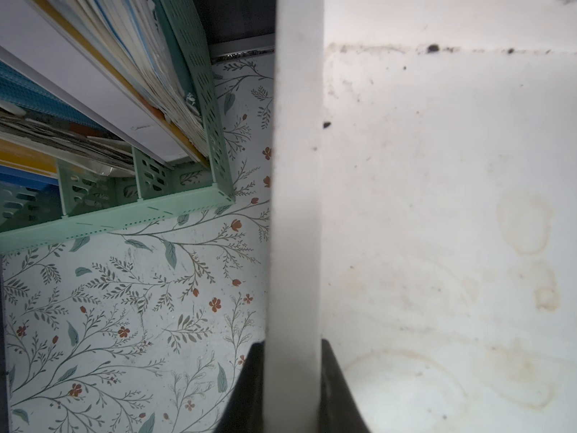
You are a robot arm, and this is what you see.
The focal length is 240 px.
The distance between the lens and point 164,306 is 33 centimeters.
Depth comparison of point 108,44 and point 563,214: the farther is point 108,44.
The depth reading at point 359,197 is 11 centimeters.
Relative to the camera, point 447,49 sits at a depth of 12 centimeters.
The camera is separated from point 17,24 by 13 centimeters.
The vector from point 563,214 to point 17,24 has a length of 29 centimeters.
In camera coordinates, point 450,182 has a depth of 11 centimeters.
